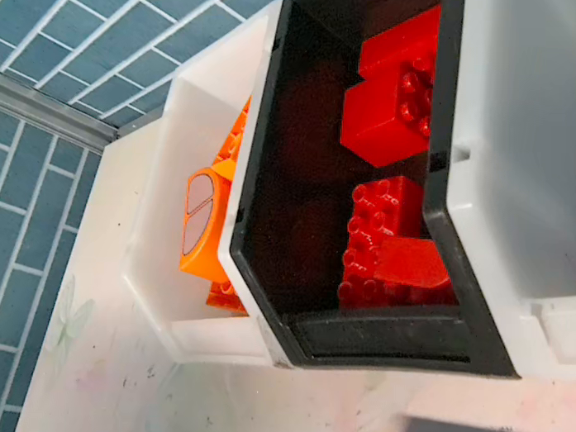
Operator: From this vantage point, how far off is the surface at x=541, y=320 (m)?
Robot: 0.170
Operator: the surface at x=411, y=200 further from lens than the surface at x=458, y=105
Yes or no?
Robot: yes
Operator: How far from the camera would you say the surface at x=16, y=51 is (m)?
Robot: 0.643
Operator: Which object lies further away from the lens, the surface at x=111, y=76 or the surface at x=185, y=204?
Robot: surface at x=111, y=76
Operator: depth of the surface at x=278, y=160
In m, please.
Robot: 0.278
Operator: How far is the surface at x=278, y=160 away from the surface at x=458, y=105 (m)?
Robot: 0.116
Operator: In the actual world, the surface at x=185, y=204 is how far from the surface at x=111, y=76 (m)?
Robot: 0.336
